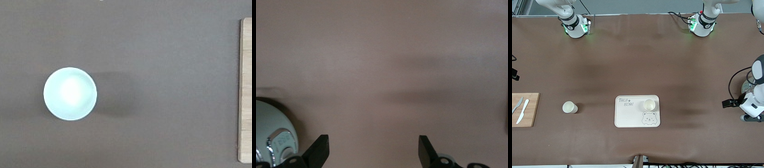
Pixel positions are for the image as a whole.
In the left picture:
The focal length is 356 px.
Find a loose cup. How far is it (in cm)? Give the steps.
Location: (70, 93)
Opposite edges: (43, 93), (96, 93)
Size in the image = 96 - 43 = 53 px
Actual size ≈ 7.6 cm
Depth = focal length × actual size / size in the image = 356 × 7.6 / 53 = 51.0 cm
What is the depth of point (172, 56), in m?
0.58
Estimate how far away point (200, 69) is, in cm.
58.6
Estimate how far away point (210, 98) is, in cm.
59.1
